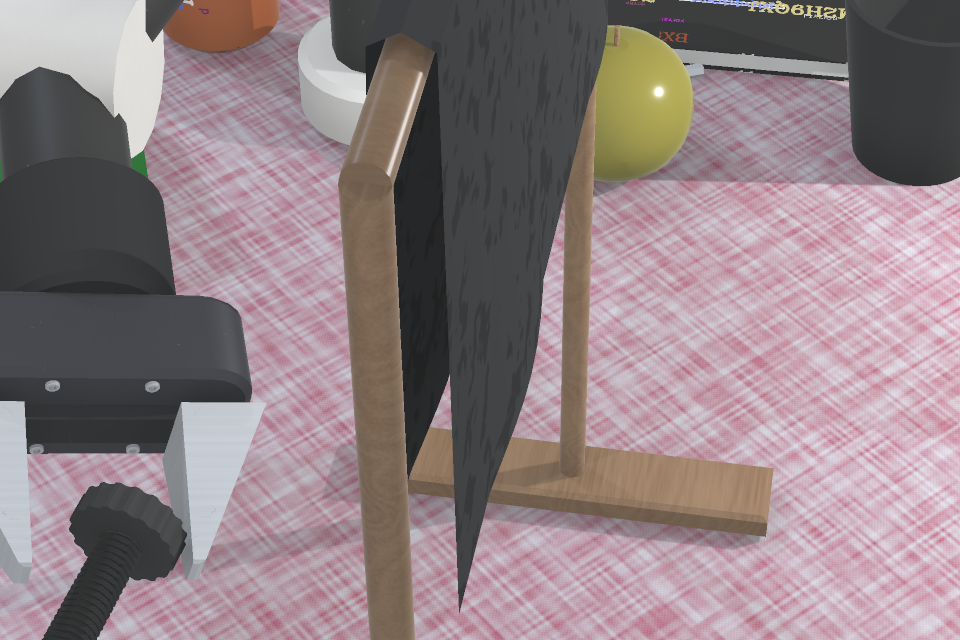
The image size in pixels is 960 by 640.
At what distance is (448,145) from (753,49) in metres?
0.683

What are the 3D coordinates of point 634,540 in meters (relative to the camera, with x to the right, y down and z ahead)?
(0.061, 0.088, 0.909)

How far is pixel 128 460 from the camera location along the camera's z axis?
37.15 inches

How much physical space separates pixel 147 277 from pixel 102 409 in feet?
0.162

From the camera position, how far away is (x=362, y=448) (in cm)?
46.1

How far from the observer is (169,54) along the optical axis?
1.144m

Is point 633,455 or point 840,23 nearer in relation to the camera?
point 633,455

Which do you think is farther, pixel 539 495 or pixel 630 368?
pixel 630 368

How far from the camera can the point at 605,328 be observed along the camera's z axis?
997 mm

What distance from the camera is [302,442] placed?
950mm

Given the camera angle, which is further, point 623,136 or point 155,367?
point 623,136

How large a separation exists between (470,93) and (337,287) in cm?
54.2

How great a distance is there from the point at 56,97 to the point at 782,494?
1.078ft

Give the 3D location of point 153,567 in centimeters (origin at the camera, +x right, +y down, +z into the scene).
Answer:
(-11.0, 8.3, 76.9)

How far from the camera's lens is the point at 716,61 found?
1.129 metres

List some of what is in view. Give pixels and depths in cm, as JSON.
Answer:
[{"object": "bolt", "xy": [115, 554], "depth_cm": 75.3}]

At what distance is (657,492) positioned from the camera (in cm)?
91.1

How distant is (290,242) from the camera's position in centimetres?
104.0
